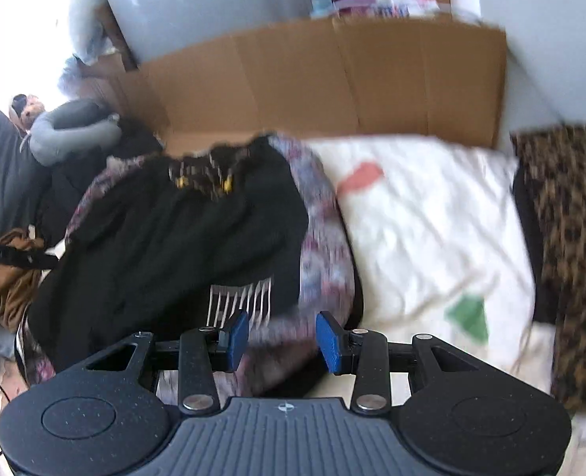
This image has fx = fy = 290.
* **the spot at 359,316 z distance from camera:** 273 millimeters.
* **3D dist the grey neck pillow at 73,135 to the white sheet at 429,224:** 756 millimeters.
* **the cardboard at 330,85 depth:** 436 millimeters.
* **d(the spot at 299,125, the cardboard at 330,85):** 117 millimeters.
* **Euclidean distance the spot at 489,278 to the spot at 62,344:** 555 millimeters.
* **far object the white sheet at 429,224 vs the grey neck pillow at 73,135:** The grey neck pillow.
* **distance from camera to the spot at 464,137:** 384 millimeters.
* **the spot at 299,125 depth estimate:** 536 millimeters.
